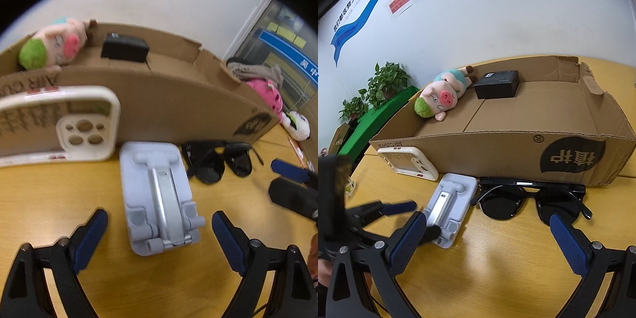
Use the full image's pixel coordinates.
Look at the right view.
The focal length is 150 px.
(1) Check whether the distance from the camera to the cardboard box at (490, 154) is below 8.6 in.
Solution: Yes.
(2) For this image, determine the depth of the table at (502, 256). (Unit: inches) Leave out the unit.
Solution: 5.6
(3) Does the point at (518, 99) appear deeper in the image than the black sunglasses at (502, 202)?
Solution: Yes.
